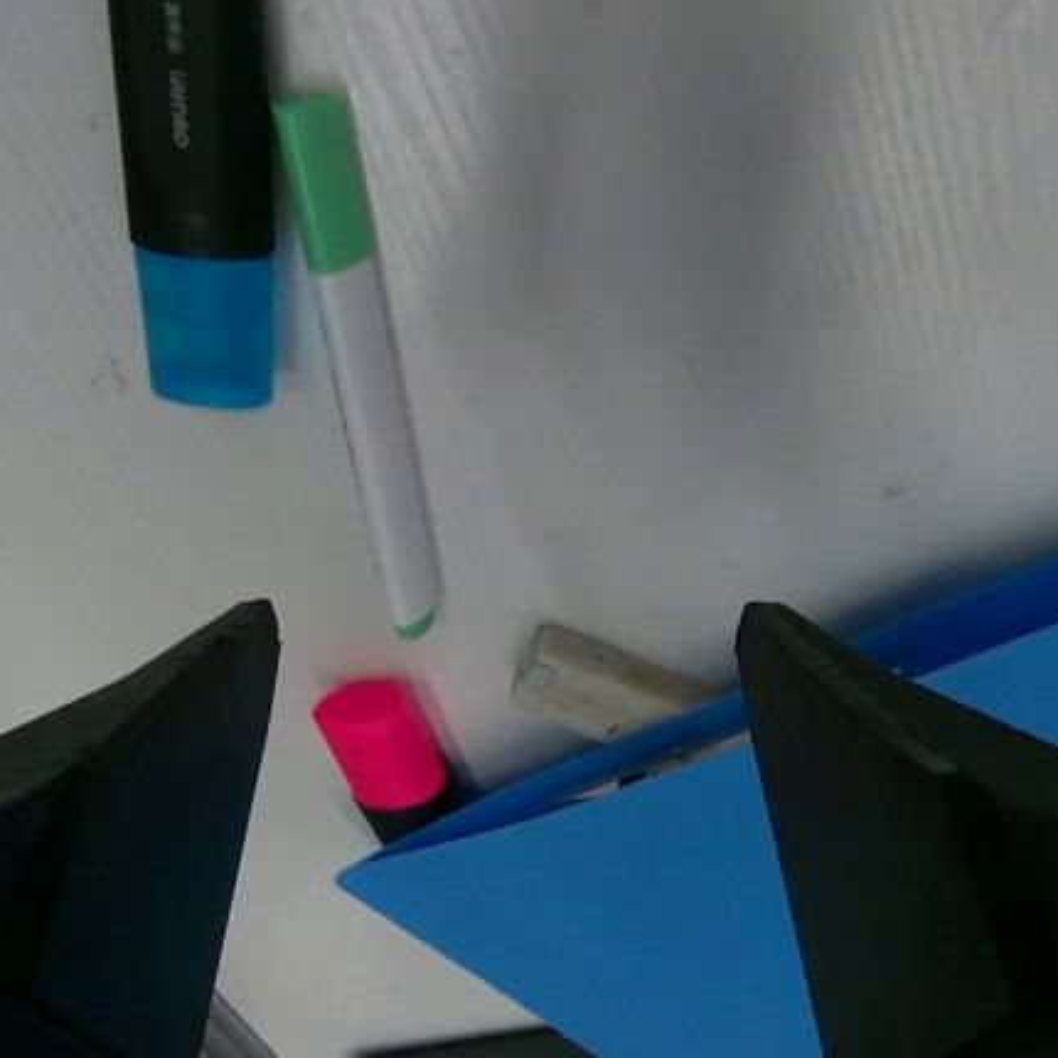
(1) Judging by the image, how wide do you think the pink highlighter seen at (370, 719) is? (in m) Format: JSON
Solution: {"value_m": 0.025}
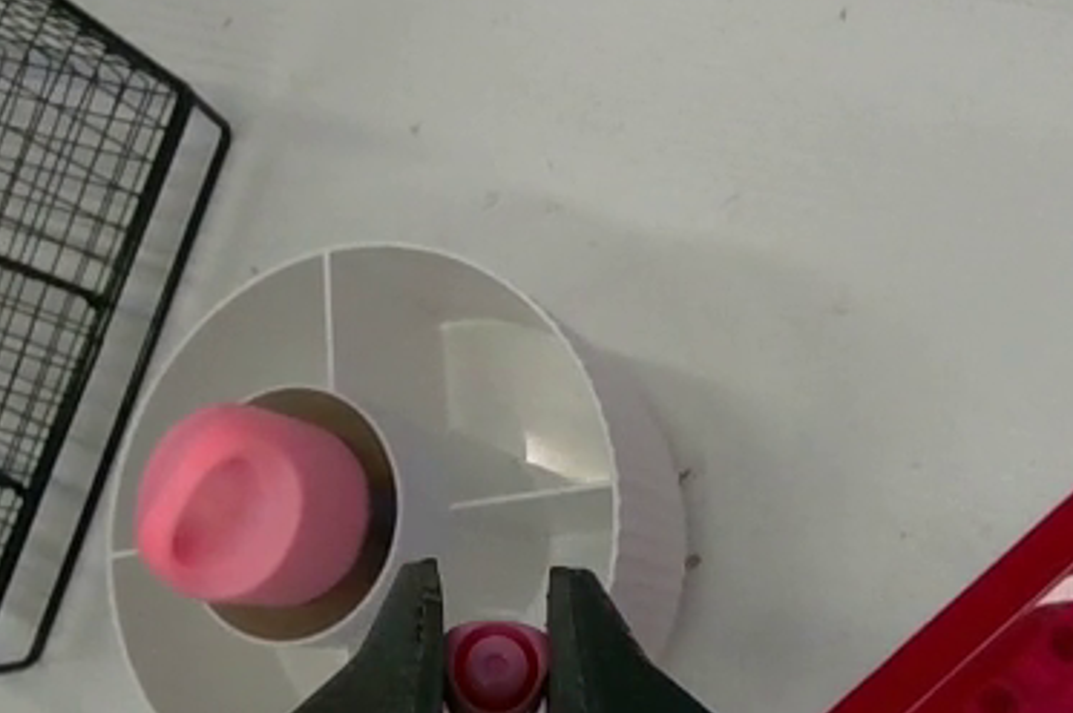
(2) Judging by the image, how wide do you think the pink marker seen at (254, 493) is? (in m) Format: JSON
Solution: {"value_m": 0.047}
